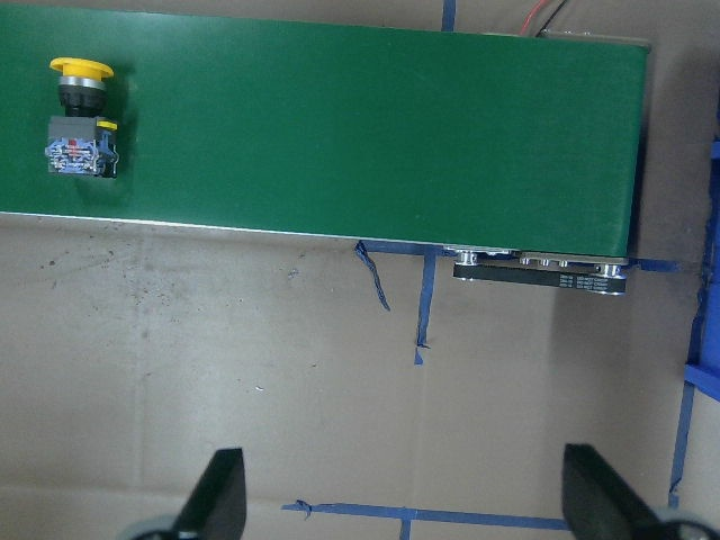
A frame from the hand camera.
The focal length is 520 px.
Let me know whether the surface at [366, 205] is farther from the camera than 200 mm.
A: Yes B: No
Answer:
A: Yes
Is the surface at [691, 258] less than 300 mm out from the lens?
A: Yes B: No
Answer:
B: No
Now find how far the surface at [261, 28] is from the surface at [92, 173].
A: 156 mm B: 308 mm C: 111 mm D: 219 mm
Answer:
A: 156 mm
